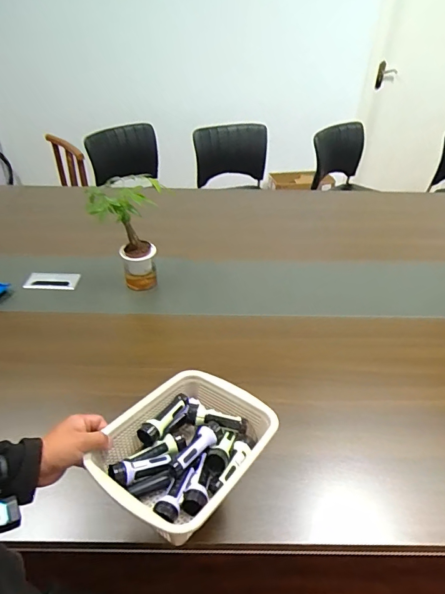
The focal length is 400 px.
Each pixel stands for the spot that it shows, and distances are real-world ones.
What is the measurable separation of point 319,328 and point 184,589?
899mm

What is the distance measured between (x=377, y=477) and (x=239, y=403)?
1.057 feet

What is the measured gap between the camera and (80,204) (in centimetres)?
148.9

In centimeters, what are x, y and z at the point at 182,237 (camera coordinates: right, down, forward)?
(-14.4, -21.4, 141.9)

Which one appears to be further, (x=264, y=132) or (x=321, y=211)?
(x=264, y=132)

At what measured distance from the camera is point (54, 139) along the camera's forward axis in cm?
201.9

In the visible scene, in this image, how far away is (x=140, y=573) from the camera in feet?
4.03

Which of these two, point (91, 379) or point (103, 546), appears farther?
point (91, 379)

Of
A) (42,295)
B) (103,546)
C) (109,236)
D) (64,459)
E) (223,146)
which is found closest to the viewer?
(64,459)

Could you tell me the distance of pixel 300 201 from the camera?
4.977 ft

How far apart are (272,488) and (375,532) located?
182 millimetres

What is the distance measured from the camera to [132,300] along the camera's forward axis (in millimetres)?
1165

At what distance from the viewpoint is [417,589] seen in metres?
1.20

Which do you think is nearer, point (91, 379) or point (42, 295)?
point (91, 379)

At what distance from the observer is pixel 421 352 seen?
975mm

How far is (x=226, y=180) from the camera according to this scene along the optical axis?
2.17m

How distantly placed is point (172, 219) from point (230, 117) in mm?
871

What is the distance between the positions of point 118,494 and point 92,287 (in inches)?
30.90

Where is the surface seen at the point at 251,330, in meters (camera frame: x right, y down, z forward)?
(0.075, 0.086, 1.019)

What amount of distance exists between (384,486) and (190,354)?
1.616 feet

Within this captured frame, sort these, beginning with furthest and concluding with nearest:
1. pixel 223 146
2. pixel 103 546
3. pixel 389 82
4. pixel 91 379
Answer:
pixel 389 82, pixel 223 146, pixel 91 379, pixel 103 546

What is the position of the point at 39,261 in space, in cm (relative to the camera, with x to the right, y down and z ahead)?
(-58.8, -11.6, 127.4)

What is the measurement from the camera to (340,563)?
1.25 metres
